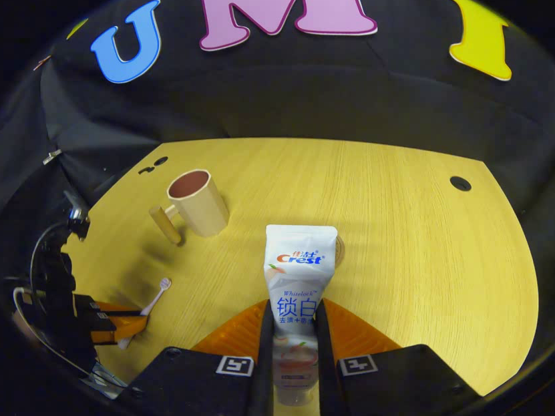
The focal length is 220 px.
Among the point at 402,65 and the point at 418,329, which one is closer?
the point at 418,329

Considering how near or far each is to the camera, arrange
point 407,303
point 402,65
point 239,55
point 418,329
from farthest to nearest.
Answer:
point 239,55 → point 402,65 → point 407,303 → point 418,329

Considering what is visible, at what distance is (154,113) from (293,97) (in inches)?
18.12

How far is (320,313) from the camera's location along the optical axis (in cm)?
11.3

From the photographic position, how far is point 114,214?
0.477 metres

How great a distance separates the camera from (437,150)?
1.424 feet

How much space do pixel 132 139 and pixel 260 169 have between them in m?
0.592

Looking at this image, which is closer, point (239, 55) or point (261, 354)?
point (261, 354)

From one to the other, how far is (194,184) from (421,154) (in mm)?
543

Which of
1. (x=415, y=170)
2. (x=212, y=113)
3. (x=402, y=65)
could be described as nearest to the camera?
(x=402, y=65)

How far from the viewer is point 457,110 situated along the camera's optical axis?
1.010 feet

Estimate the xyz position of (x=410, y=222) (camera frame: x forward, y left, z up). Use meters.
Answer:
(0.318, -0.228, -0.029)

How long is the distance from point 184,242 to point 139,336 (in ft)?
0.723

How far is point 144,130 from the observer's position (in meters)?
0.627

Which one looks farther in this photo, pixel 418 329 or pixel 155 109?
pixel 155 109

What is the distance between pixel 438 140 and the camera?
40.6 cm

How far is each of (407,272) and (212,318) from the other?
287 mm

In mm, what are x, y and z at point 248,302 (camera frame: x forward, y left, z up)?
(269, 43, -148)

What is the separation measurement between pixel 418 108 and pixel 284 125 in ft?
1.129

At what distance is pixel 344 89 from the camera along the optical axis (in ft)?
1.257

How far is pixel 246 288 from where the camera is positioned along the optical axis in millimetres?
287

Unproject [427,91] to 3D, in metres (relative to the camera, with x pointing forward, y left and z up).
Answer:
(0.309, -0.314, 0.286)

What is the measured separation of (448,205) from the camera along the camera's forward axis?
1.057 ft
